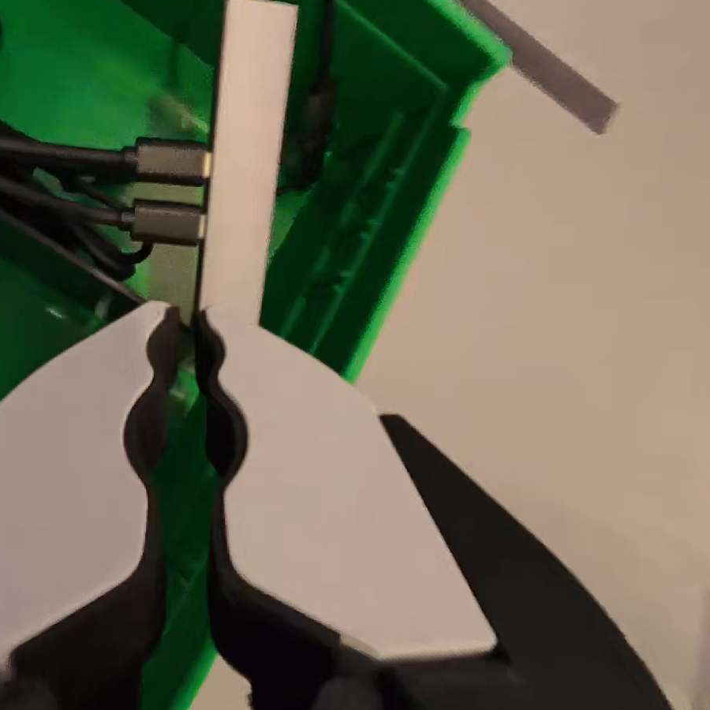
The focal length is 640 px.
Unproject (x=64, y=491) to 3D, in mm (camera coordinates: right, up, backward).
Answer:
(-38, -18, -76)

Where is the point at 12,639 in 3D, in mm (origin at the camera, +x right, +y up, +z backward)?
(-35, -29, -58)

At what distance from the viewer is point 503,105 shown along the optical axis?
0.382 metres

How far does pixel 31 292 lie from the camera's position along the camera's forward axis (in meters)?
0.244

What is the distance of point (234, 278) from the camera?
152 millimetres

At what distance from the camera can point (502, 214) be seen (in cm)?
37.8

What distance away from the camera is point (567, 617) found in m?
0.076

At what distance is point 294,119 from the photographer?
0.993 feet

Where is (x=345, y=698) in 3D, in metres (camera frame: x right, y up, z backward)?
(-0.002, -0.032, -0.062)

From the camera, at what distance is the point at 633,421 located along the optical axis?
42.0 cm

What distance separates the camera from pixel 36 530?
7.0 centimetres

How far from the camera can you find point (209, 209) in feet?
0.521
